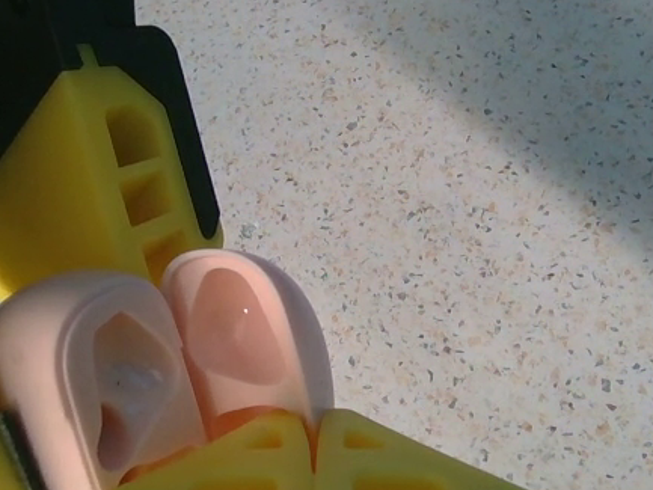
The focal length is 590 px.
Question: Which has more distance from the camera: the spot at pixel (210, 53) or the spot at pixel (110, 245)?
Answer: The spot at pixel (210, 53) is more distant.

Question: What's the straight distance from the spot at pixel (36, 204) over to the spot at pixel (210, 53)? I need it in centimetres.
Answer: It comes to 24.2 cm.

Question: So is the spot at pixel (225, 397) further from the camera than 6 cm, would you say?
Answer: yep

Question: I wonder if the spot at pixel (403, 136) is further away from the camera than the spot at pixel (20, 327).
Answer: yep

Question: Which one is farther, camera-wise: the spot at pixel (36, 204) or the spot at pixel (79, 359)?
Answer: The more distant is the spot at pixel (36, 204).

